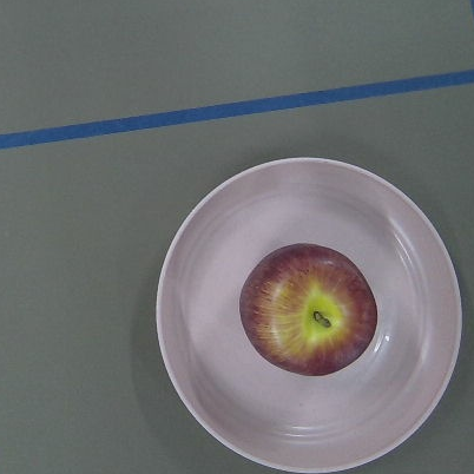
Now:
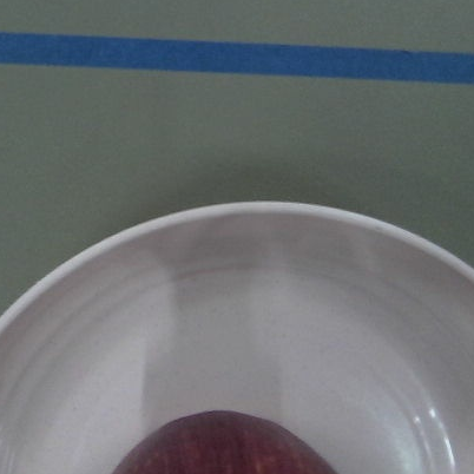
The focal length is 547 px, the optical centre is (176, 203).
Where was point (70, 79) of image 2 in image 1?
[180, 127]
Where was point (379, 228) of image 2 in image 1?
[331, 162]
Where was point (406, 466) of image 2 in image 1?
[370, 274]
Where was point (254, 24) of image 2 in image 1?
[257, 89]
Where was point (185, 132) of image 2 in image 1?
[236, 142]
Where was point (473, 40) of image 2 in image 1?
[354, 79]
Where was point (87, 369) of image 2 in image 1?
[216, 254]
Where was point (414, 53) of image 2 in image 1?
[330, 89]
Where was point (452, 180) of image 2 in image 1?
[360, 142]
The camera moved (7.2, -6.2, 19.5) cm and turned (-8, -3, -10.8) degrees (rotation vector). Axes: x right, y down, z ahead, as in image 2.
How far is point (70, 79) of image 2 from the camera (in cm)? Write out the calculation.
Match in image 1: (180, 127)
Lens distortion: small
With the camera's turn undone = (180, 127) rotated by (8, 3, 10.8) degrees = (231, 52)
Shift in x = 231 - 70 = 161 px
Pixels from centre = 231 - 176 = 55 px
Depth = (focal length · move right - pixels from centre · move ahead) / shift = (547 · 7.2 - 55 · 19.5) / 161 = (3938.4 - 1072.5) / 161 = 2865.9 / 161 = 17.8 cm
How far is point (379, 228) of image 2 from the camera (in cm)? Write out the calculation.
Match in image 1: (331, 162)
Lens distortion: small
With the camera's turn undone = (331, 162) rotated by (8, 3, 10.8) degrees = (378, 117)
Shift in y = 117 - 228 = -111 px
Pixels from centre = 117 - 203 = -86 px
Depth = (focal length · move down - pixels from centre · move ahead) / shift = (547 · (-6.2) - (-86) · 19.5) / (-111) = (-3391.4 - (-1677)) / (-111) = -1714.4 / (-111) = 15.4 cm
